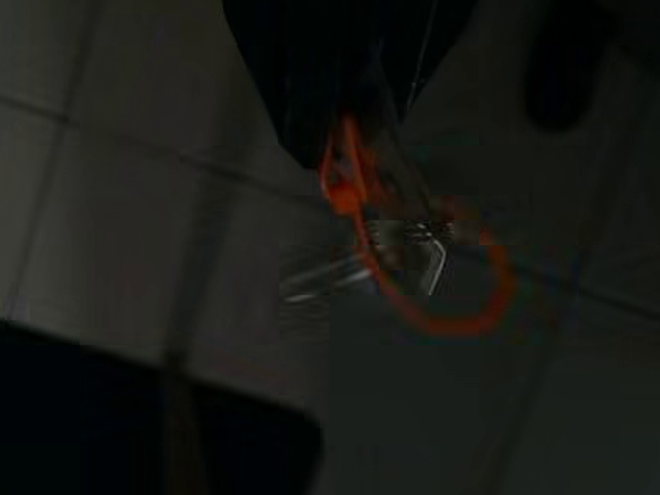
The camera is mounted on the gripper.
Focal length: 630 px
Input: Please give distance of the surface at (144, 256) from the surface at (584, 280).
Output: 50.1 cm
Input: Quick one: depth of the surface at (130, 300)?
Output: 69.1 cm
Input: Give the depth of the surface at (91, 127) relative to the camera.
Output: 69.8 cm
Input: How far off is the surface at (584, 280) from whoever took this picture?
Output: 75.0 cm
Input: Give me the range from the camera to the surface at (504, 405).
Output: 75.7 cm
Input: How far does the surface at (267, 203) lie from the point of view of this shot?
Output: 70.9 cm
